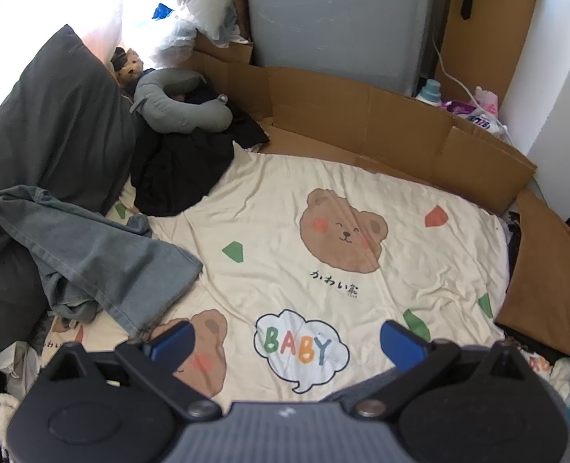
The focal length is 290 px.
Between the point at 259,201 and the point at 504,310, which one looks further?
the point at 259,201

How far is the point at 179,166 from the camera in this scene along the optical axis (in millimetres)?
656

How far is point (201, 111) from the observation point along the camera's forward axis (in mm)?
673

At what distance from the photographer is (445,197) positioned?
0.661 meters

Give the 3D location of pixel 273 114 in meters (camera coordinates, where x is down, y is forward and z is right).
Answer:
(-0.377, 0.850, -0.037)

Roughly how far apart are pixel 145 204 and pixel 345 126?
1.897 feet

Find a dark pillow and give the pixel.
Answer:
(53, 129)

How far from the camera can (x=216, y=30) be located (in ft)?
1.967

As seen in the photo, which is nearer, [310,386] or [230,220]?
[310,386]

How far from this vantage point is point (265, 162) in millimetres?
751

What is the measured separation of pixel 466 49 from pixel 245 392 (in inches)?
41.81

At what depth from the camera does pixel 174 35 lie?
60.6cm

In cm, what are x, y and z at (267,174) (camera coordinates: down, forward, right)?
(-15.0, 72.6, -4.6)

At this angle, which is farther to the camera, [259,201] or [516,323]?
[259,201]

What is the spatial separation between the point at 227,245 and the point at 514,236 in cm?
68.8

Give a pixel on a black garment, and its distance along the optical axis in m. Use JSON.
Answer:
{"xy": [180, 169], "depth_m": 0.656}

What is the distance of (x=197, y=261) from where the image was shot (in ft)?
1.903

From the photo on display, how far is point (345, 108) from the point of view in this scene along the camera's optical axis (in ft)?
2.292

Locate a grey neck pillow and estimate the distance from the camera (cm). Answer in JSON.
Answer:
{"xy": [178, 106], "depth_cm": 63.6}

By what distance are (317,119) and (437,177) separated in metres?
0.377
